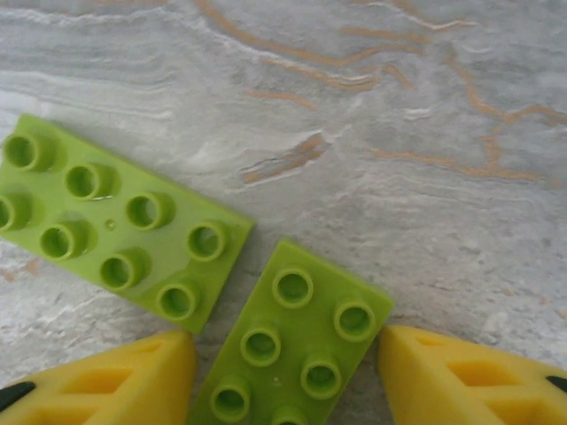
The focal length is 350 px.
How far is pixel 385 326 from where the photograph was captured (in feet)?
0.295

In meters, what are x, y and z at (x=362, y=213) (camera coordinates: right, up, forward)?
(0.020, 0.000, 0.091)

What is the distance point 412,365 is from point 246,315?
0.039 metres

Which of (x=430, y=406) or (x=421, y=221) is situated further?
(x=421, y=221)

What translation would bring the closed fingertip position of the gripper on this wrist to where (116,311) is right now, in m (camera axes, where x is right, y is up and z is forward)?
(-0.048, 0.008, 0.003)

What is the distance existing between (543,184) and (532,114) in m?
0.018

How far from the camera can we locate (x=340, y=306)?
8.2 centimetres

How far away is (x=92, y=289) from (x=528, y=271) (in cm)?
11.8

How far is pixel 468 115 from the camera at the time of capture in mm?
87

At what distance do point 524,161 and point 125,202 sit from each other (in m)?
0.101

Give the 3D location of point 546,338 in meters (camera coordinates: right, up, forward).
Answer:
(0.069, -0.033, 0.090)

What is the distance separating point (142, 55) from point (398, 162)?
2.87 inches

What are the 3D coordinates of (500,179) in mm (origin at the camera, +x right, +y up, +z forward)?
(55, 9, 88)

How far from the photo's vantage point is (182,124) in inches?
3.61

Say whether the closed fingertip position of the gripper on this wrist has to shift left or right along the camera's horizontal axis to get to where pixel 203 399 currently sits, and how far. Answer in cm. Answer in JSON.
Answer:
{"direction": "left", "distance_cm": 2.2}

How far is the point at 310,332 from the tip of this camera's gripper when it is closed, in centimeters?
1.1

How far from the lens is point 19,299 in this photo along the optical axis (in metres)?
0.098

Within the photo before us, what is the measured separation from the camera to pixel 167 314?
84mm

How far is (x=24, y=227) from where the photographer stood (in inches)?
3.38

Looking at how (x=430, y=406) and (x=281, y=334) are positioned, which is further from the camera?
(x=281, y=334)

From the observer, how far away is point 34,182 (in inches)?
3.34

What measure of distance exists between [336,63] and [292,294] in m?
0.060

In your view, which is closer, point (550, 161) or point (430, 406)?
point (430, 406)

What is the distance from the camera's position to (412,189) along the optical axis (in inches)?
3.52
